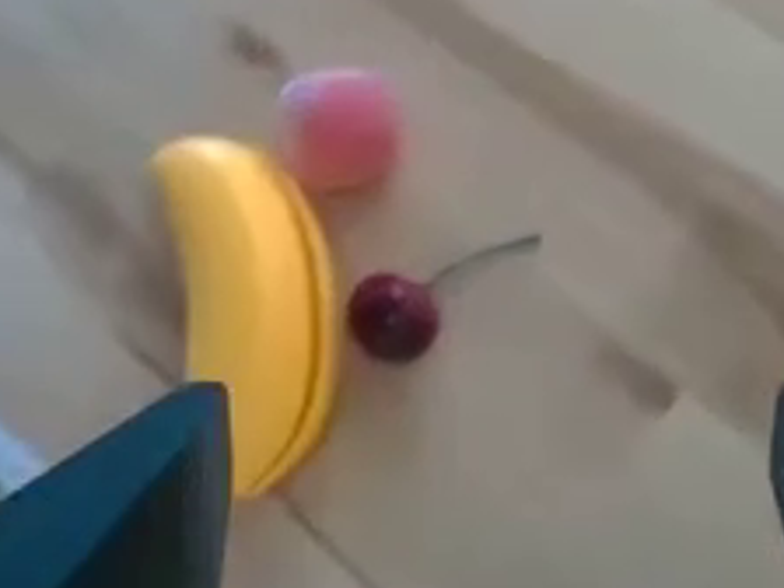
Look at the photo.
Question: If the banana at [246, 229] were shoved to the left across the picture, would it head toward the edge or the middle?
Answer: the edge

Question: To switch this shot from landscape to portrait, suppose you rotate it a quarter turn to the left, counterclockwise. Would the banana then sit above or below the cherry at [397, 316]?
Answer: below

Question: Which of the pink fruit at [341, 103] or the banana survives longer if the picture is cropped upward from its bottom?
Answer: the pink fruit

